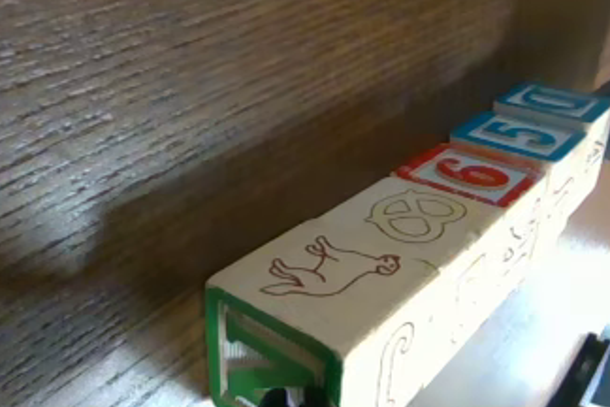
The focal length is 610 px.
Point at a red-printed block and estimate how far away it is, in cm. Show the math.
Position in the image: (490, 181)
Edges: (416, 158), (524, 191)
Span in pixels = √((524 - 416)² + (191 - 158)²) = 113 px
Real span ≈ 2.8 cm
Depth = focal length · real span / span in pixels = 610 · 2.8 / 113 = 15.1 cm
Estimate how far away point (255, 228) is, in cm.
11.4
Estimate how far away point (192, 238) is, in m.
0.102
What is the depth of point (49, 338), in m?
0.085
